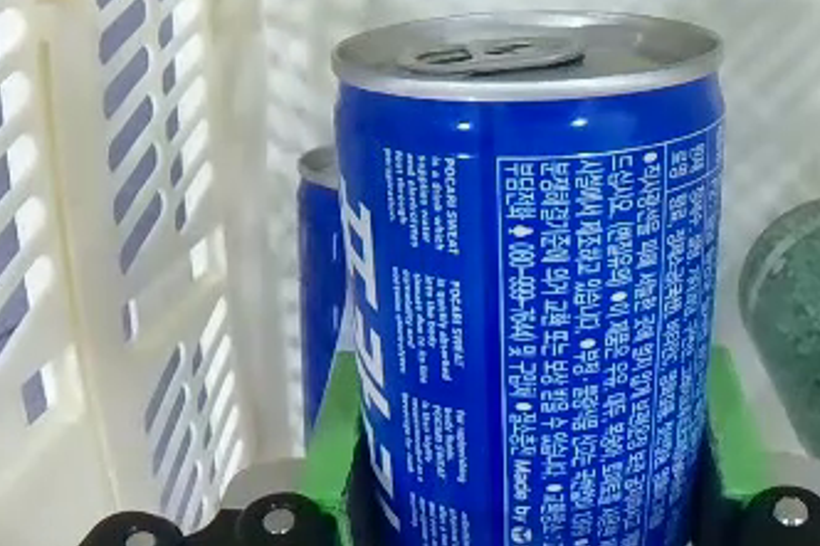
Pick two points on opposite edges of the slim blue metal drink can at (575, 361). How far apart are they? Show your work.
Actual size ~ 4.6 cm
Edge pixels: (356, 361), (707, 361)
Size in pixels = 707 - 356 = 351 px
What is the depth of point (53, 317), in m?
0.153
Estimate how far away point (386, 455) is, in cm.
11.4
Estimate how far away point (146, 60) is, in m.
0.194
